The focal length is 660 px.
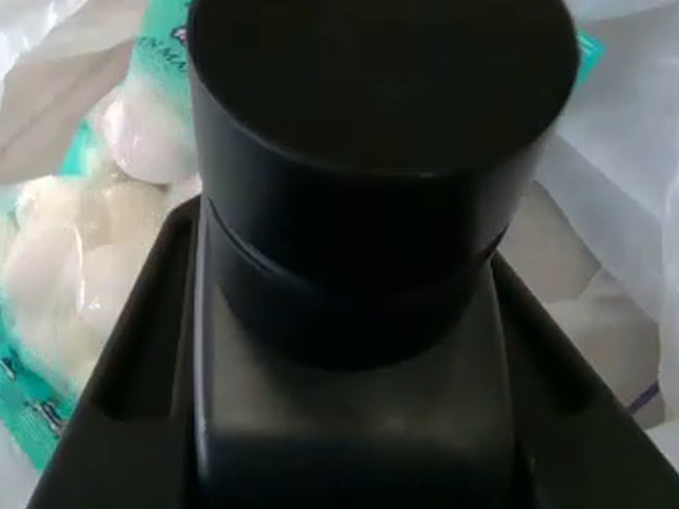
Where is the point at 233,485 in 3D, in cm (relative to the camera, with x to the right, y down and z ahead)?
(-1.2, 2.7, 7.5)

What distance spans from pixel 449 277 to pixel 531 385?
3.3 cm

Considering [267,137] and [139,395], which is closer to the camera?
[267,137]

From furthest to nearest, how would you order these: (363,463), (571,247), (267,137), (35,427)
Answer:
(571,247) > (35,427) > (363,463) > (267,137)

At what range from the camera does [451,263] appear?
0.06m

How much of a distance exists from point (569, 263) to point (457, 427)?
12.2 centimetres

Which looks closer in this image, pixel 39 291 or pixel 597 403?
pixel 597 403

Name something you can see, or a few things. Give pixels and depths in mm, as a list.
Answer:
- packet [21, 293]: 154 mm
- black bottle [371, 191]: 52 mm

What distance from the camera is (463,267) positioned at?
0.07 meters

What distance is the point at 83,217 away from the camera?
160 millimetres

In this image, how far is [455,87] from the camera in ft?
0.18

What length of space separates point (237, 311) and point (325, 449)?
1.9 cm

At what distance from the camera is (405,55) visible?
0.06 meters

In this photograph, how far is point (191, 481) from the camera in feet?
0.25

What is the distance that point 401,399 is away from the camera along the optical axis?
0.253 ft

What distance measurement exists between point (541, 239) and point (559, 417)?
0.12 meters

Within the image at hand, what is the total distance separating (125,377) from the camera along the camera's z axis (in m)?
0.09

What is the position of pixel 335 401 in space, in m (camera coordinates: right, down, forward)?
(-0.001, 0.017, 0.076)
